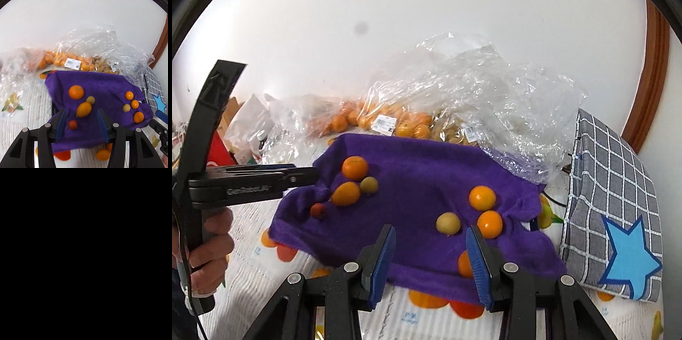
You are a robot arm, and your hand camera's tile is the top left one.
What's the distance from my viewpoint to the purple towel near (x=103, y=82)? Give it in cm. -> The depth is 29.0 centimetres.
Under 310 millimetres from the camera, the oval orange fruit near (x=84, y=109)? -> yes
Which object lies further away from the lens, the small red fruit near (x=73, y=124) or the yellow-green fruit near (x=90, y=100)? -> Probably the yellow-green fruit.
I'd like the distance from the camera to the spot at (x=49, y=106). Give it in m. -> Roughly 0.194 metres from the viewpoint.
